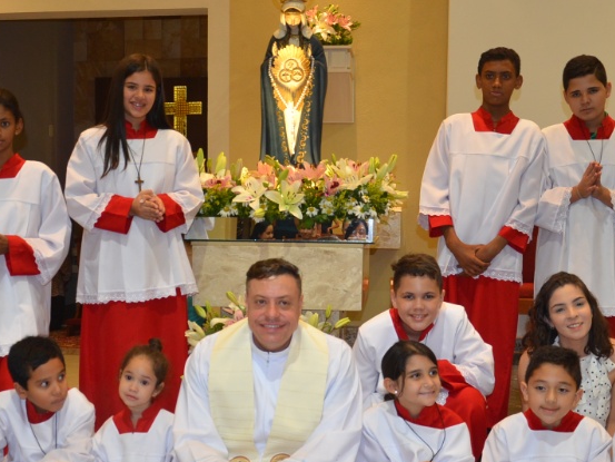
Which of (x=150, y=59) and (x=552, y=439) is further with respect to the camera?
(x=150, y=59)

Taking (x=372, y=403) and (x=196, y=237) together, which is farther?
(x=196, y=237)

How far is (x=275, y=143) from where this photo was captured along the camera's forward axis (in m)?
6.28

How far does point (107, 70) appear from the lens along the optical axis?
10.9 m

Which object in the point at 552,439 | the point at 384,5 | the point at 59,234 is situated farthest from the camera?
the point at 384,5

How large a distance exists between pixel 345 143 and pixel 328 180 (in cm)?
350

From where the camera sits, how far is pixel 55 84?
1053 cm

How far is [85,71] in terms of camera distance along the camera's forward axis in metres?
10.9

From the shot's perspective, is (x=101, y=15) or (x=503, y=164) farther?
(x=101, y=15)

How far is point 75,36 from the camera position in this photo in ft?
35.9

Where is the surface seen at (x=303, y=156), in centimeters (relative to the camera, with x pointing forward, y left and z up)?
(613, 3, 48)

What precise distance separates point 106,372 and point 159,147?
1101 mm

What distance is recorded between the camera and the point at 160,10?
8.39m

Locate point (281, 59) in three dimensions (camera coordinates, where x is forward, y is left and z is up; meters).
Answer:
(6.27, 0.17, 1.13)

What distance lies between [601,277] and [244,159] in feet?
14.6

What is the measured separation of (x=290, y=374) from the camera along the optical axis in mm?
3403

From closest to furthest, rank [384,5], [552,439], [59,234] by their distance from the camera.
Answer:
[552,439]
[59,234]
[384,5]

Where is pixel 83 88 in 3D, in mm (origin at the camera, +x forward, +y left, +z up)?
(10953, 2590, 1645)

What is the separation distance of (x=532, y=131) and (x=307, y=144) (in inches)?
78.3

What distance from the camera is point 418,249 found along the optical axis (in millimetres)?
8217

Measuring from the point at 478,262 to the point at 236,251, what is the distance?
1226 millimetres

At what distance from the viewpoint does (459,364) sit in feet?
12.9

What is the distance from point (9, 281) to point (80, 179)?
2.04 feet
